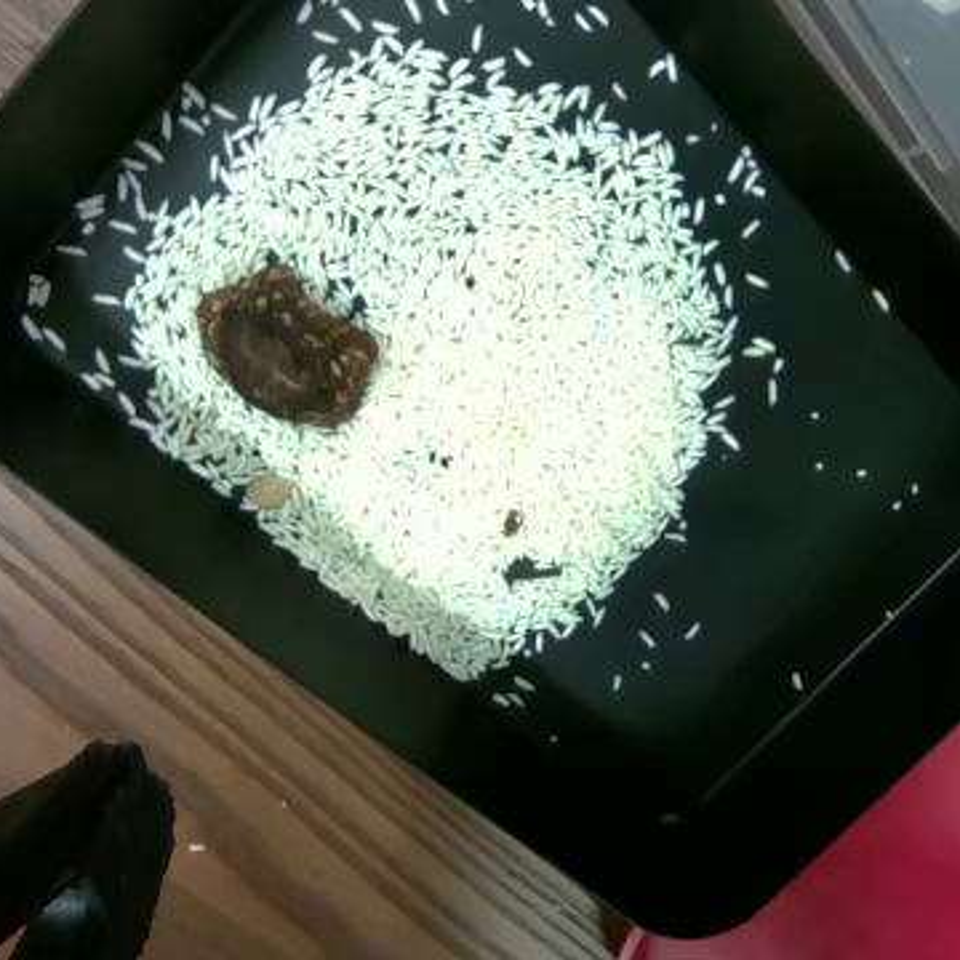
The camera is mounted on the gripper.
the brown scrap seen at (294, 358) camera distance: 20.6 cm
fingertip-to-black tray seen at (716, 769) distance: 20.0 cm
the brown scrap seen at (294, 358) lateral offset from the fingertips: left: 6.8 cm
